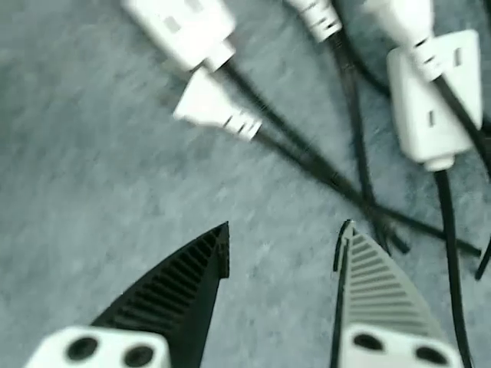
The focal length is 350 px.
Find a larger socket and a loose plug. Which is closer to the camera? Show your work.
Larger socket: pixel (430, 99), depth ~ 13.7 cm
Loose plug: pixel (214, 109), depth ~ 16.4 cm
Depths: 13.7 < 16.4
Closer: larger socket
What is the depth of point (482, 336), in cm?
20.5
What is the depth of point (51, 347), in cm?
7.1
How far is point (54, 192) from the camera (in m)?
0.19
